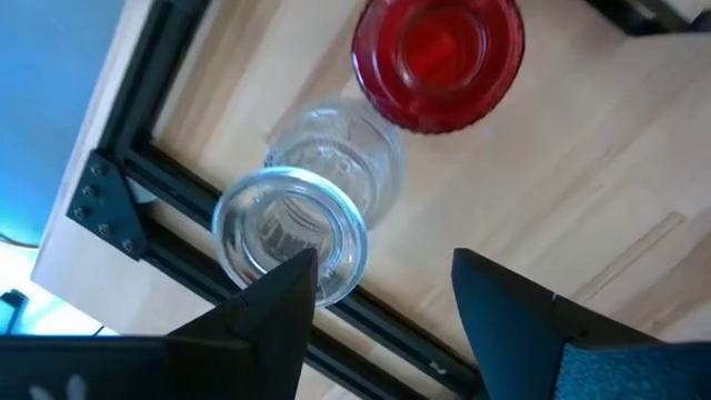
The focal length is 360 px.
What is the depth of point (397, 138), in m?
0.229
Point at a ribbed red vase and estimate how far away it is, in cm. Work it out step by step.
Pixel: (438, 48)
Opposite edges: (353, 66), (519, 66)
Size in the image = 519 - 353 = 166 px
Real size: about 4.9 cm
Distance from the camera = focal length * real size / size in the image = 360 * 4.9 / 166 = 10.6 cm
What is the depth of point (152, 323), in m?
0.308
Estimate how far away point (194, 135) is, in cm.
24.5
